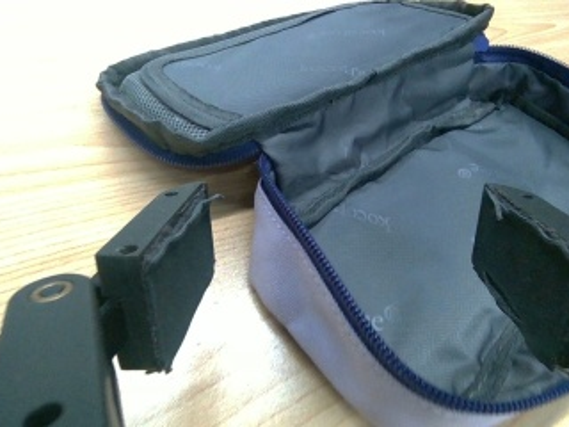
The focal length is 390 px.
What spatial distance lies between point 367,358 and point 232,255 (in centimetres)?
7.4

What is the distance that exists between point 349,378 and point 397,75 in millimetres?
146

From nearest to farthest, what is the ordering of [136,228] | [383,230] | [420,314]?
[136,228] → [420,314] → [383,230]

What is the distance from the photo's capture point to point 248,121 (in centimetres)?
14.8

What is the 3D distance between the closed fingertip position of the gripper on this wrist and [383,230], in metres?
0.060

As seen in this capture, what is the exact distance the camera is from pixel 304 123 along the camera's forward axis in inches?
6.51

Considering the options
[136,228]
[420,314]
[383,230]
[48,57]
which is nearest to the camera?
[136,228]

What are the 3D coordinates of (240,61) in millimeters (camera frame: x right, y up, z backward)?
(-21, 76, -196)

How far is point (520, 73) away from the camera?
0.223 m

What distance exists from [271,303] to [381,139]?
104 mm

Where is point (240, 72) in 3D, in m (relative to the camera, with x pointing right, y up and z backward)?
(-0.020, 0.067, -0.186)

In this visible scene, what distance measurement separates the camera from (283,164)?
15.9 centimetres

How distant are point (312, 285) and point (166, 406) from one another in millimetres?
61

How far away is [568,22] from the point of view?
0.350 metres

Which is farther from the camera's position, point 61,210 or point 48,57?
point 48,57

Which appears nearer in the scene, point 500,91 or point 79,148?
point 79,148

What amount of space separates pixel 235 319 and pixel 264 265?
0.077 ft

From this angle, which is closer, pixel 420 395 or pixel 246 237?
pixel 420 395

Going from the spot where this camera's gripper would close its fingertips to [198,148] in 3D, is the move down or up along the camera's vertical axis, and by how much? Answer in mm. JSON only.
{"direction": "up", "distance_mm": 26}

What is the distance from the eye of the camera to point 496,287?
0.278ft

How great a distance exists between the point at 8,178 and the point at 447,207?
191 millimetres

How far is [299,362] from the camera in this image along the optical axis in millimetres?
138

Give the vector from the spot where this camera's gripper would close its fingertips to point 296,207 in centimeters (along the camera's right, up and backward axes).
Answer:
(-1.5, 0.5, -5.4)

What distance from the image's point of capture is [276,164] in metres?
0.157

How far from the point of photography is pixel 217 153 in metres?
0.152

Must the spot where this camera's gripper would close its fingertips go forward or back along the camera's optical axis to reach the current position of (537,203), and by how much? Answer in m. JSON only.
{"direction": "back", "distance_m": 0.029}

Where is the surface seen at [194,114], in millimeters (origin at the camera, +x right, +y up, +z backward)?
(-35, 39, -155)
